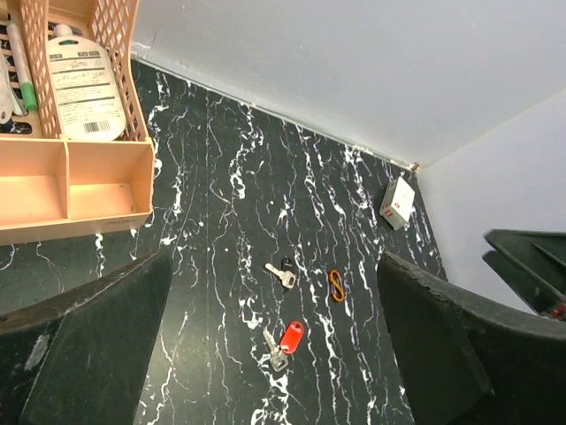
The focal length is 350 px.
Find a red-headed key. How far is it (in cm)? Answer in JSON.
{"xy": [294, 334], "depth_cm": 47.4}
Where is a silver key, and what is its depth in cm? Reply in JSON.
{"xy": [279, 362], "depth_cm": 44.7}
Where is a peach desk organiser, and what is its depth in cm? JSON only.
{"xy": [65, 188], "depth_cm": 33.0}
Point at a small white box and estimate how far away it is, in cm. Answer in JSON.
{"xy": [395, 208], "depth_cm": 71.0}
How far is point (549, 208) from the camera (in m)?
0.688
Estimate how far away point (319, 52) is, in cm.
59.2
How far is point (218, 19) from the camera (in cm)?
51.8
